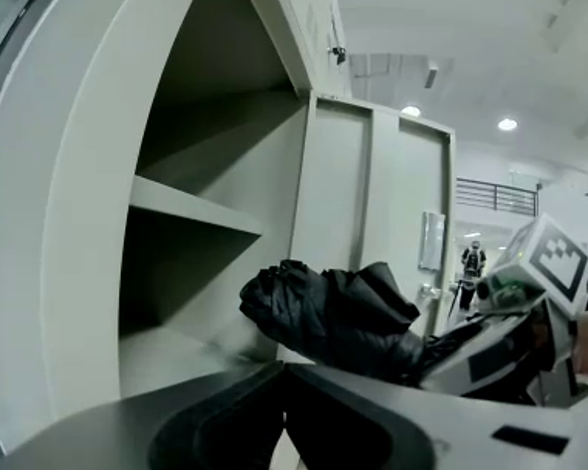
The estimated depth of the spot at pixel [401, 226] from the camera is three hundred forty-one millimetres.
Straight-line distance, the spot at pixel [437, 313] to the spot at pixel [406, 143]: two hundred seventy-seven millimetres.
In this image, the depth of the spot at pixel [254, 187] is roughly three hundred fifty-five millimetres.
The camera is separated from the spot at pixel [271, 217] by three hundred forty-two millimetres.
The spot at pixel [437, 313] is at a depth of three hundred thirty-three millimetres.
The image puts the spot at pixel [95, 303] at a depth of sixty-six millimetres.
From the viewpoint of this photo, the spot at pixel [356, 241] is three hundred twenty-six millimetres away.
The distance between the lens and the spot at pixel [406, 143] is three hundred forty-seven millimetres.
